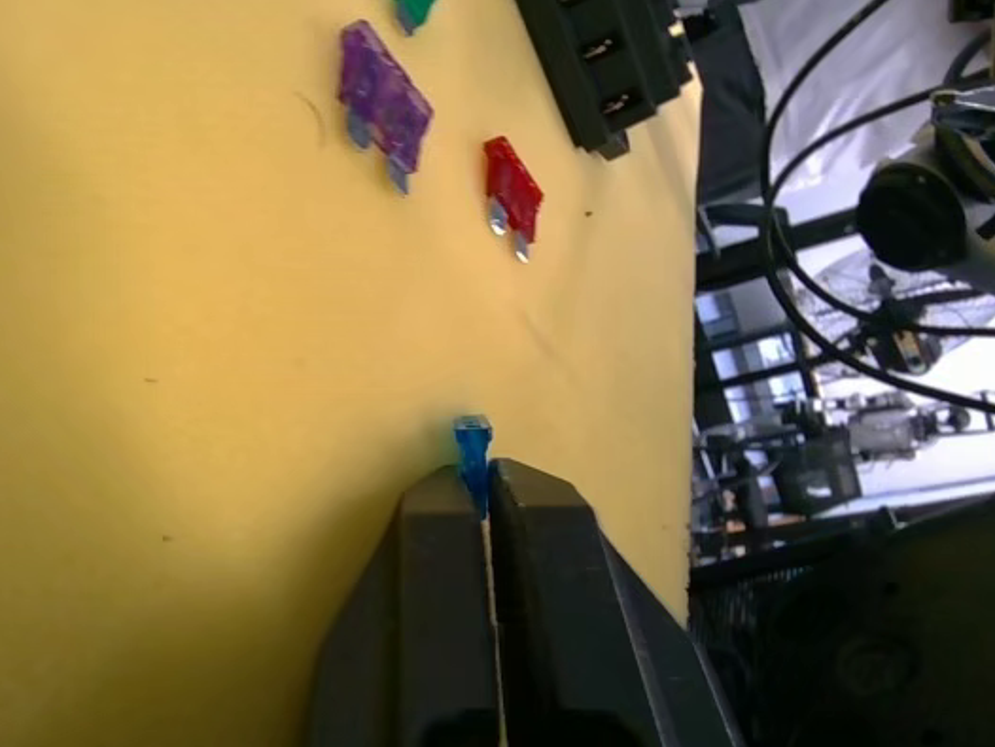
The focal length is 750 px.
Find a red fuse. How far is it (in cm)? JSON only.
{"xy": [511, 193], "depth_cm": 14.3}
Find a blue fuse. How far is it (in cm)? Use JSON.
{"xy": [473, 432], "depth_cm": 9.9}
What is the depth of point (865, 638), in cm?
26.6
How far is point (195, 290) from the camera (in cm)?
7.4
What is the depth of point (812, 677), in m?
0.274
